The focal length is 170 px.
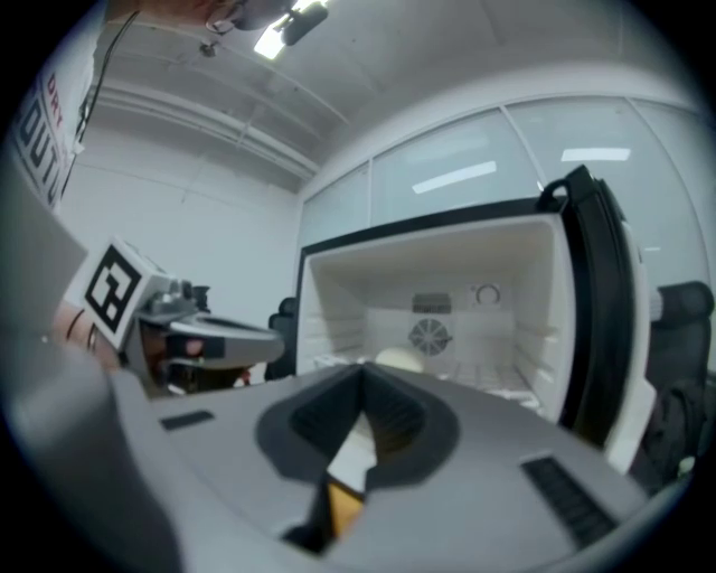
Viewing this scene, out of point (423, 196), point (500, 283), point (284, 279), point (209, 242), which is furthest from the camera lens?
point (284, 279)

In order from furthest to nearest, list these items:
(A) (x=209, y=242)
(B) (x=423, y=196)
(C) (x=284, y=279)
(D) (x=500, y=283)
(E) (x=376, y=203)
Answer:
(C) (x=284, y=279), (A) (x=209, y=242), (E) (x=376, y=203), (B) (x=423, y=196), (D) (x=500, y=283)

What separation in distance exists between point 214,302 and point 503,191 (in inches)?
88.61

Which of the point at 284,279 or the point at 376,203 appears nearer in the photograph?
the point at 376,203

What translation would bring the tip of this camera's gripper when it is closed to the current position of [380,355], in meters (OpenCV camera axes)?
(0.039, 0.061, 0.146)

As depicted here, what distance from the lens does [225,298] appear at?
1367 millimetres

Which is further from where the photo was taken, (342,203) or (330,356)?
(342,203)

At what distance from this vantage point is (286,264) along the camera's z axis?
1.86 meters

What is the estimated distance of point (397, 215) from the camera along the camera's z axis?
0.99m

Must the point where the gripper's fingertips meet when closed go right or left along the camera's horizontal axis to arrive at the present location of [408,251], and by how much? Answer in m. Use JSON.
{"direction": "right", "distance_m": 0.075}

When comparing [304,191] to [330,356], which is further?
[304,191]

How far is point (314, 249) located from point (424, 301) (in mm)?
260

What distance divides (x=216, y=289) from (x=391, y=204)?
1.69 metres

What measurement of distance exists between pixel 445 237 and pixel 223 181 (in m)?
2.23

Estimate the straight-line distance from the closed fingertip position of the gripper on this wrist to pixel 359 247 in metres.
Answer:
0.17

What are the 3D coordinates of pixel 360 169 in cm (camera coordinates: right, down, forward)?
(0.1, -97.0, 128.3)

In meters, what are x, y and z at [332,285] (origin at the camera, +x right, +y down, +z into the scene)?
(-0.060, 0.006, 0.358)

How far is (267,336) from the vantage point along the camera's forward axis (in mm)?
134

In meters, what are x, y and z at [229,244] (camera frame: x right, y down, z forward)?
(-1.311, -0.386, 1.423)

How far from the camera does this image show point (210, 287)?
1275mm

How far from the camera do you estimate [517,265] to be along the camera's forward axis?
0.701 feet

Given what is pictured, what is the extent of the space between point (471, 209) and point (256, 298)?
6.195ft

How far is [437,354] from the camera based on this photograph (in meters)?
0.33

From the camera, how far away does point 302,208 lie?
6.177ft

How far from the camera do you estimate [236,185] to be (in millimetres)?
1463

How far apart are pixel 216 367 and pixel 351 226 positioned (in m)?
1.26

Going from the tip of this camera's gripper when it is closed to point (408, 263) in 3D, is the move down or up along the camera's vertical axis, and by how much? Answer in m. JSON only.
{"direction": "up", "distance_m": 0.087}
